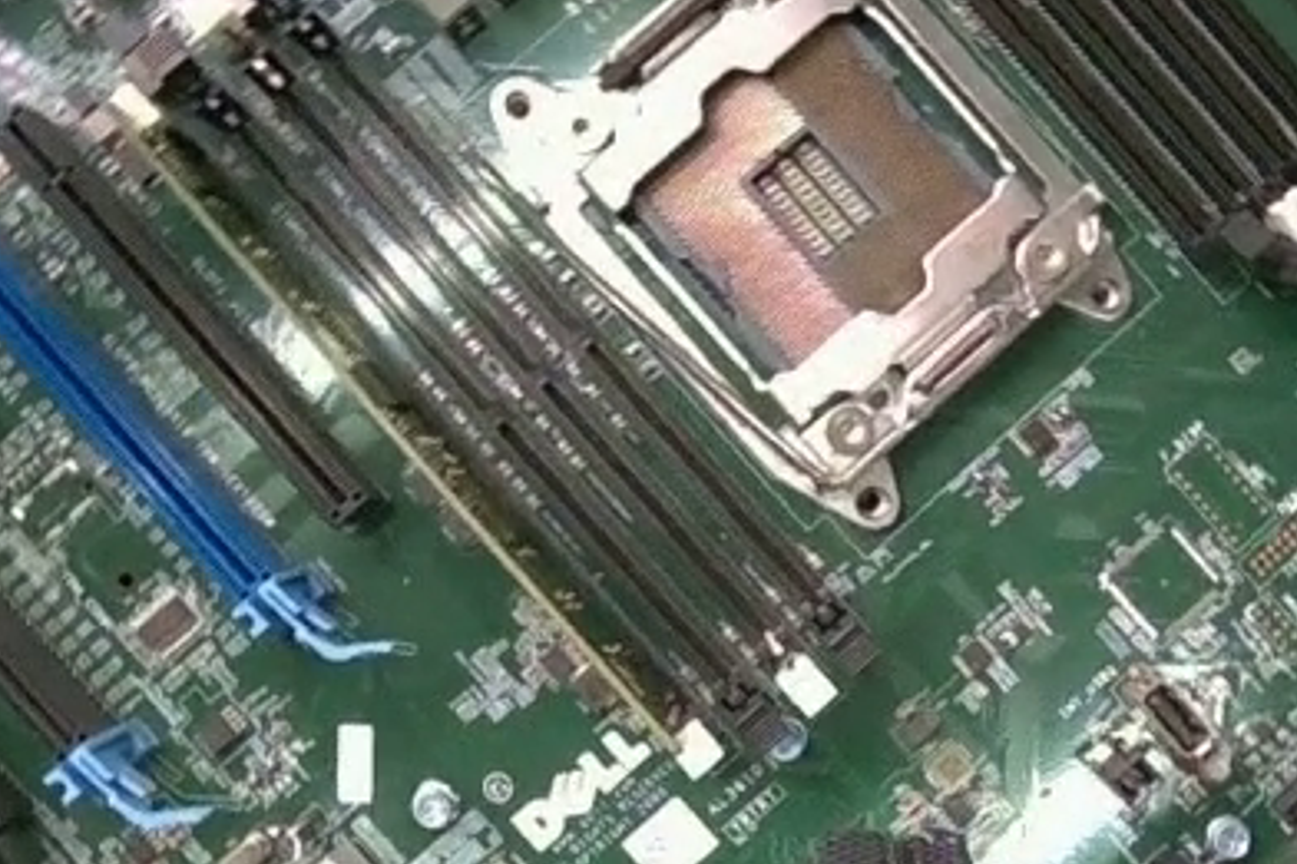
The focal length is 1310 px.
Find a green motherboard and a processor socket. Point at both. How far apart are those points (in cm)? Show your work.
Green motherboard: pixel (1139, 614), depth ≈ 23.6 cm
Processor socket: pixel (822, 216), depth ≈ 23.3 cm
Offset in the image plane ≈ 9.1 cm
Depth offset = 23.6 - 23.3 = 0.3 cm
Distance = √(offset in the image plane² + depth offset²) = √(9.1² + 0.3²) = 9.1 cm
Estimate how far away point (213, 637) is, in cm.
22.9
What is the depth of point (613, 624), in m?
0.229
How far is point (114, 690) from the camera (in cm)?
22.8
